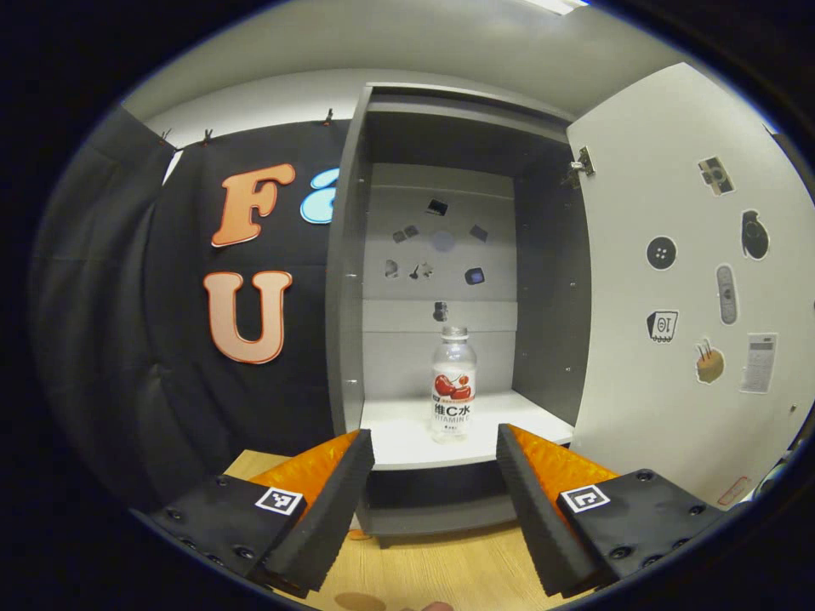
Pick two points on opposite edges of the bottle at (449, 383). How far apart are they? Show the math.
Real span ~ 6.2 cm
Opposite edges: (432, 383), (475, 385)
Span in the image = sqrt((475 - 432)**2 + (385 - 383)**2) = 43 px
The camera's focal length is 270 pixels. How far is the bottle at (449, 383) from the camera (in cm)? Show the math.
Depth = focal length * real span / span in the image = 270 * 6.2 / 43 = 38.9 cm
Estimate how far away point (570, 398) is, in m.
0.411
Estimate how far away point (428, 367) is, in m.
0.613
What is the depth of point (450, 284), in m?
0.631
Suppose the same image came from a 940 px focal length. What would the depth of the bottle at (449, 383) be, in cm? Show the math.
Depth = focal length * real span / span in the image = 940 * 6.2 / 43 = 135.5 cm
